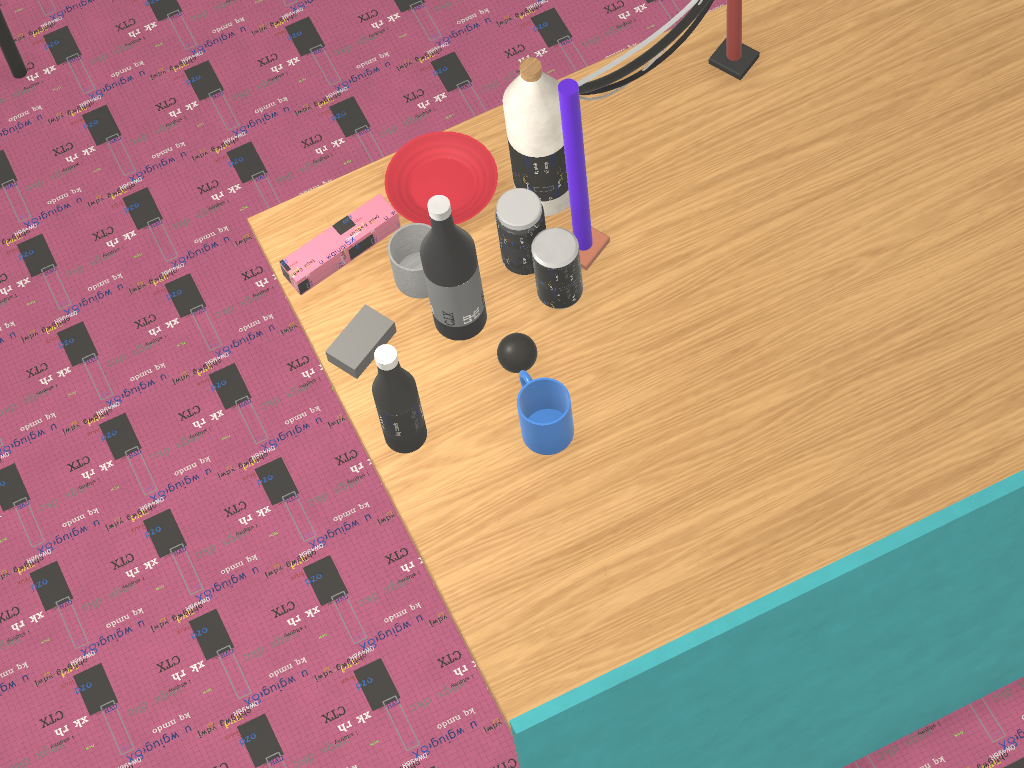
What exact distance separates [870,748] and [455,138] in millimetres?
1138

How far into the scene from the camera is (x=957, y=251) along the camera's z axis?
3467mm

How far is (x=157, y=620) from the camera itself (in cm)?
399.9

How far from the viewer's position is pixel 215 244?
4333 millimetres

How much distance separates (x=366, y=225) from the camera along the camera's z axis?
351.5cm

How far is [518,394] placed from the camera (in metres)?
3.31

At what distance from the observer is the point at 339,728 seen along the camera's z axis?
388.6 centimetres

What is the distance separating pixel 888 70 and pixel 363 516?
45.06 inches

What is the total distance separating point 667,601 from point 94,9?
76.82 inches

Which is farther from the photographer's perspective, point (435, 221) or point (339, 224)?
point (339, 224)

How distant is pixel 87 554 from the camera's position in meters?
4.07

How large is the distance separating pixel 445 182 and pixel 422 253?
303mm

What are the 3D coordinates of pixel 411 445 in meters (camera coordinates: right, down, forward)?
(-0.139, 0.085, 3.366)

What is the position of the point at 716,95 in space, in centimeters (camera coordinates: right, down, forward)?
(30.4, -42.8, 362.4)

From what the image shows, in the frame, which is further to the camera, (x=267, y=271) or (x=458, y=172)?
(x=267, y=271)

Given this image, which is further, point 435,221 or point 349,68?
point 349,68

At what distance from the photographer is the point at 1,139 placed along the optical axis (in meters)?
4.48

